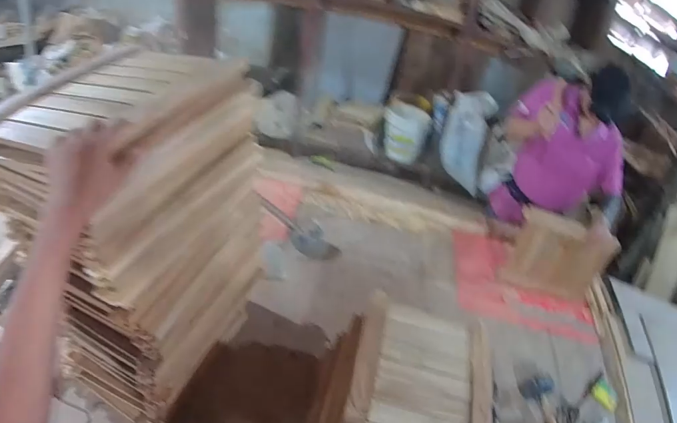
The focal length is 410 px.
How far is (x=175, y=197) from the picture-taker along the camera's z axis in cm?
60.0

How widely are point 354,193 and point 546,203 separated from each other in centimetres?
86.3

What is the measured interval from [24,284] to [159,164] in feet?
0.927

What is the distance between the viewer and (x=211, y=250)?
2.477ft

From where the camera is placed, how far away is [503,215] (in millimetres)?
1655

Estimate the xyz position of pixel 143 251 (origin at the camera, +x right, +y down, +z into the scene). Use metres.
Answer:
(-0.285, 0.054, 0.552)

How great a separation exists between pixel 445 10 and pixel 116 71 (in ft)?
8.462

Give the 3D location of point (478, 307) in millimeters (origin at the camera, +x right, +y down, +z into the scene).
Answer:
(472, 296, 1279)

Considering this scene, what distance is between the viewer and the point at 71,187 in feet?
1.124

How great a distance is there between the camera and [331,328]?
1081mm

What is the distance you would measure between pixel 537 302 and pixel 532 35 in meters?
1.939

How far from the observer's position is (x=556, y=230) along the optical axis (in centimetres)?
132.8

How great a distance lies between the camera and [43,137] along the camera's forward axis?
448mm

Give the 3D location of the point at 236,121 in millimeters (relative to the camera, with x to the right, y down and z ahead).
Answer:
(-179, -167, 720)

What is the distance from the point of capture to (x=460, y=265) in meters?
1.382

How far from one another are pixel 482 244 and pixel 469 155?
1.687 meters

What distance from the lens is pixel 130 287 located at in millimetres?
543

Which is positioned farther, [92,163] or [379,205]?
[379,205]

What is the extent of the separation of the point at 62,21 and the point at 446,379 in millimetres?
5060
